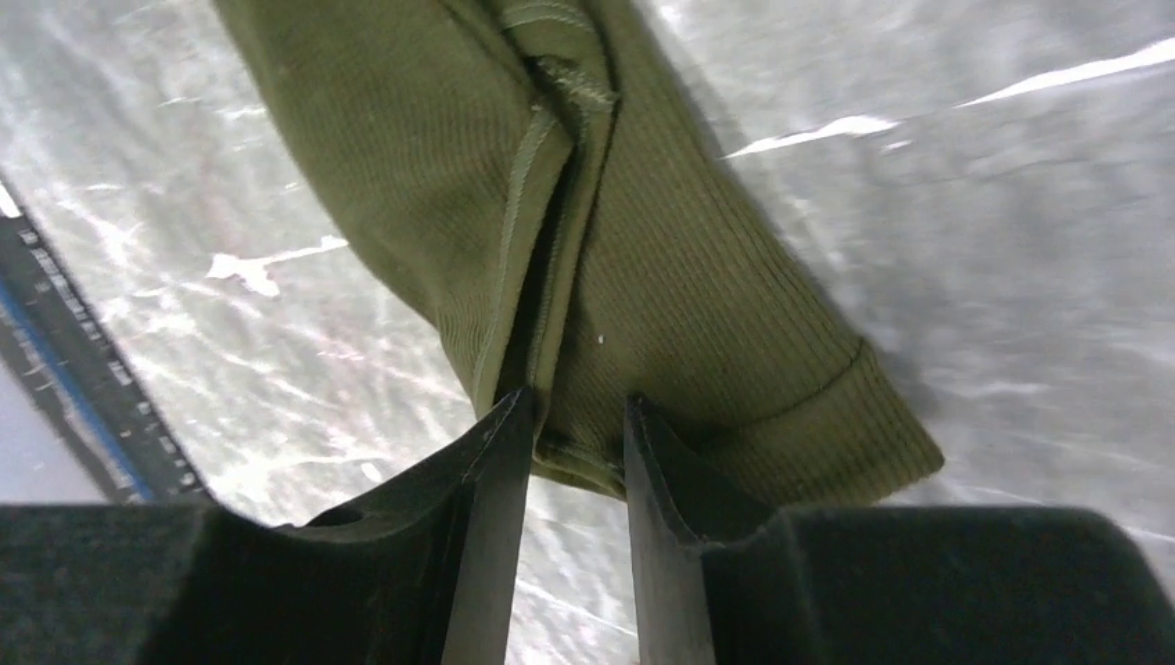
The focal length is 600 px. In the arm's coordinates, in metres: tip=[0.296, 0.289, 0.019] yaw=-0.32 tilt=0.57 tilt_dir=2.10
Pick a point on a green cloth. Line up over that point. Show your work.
Green cloth: at (487, 125)
Where the gripper would land: (575, 405)
Error right in the image: about -0.021 m
Error up in the image: about 0.066 m
Image right, in the arm's axes = (cos(yaw), sin(yaw)) = (cos(-0.32), sin(-0.32)) = (0.949, -0.315)
Image up, in the arm's axes = (-sin(yaw), cos(yaw)) = (0.315, 0.949)
Move = error right * image right + error up * image up = -0.021 * (0.949, -0.315) + 0.066 * (0.315, 0.949) = (0.001, 0.069) m
Target = tip + move = (0.296, 0.289) + (0.001, 0.069) = (0.297, 0.358) m
Distance to move = sqrt(0.001^2 + 0.069^2) = 0.069 m
Lined up already (within 0.02 m)? 0.069 >= 0.02, so no
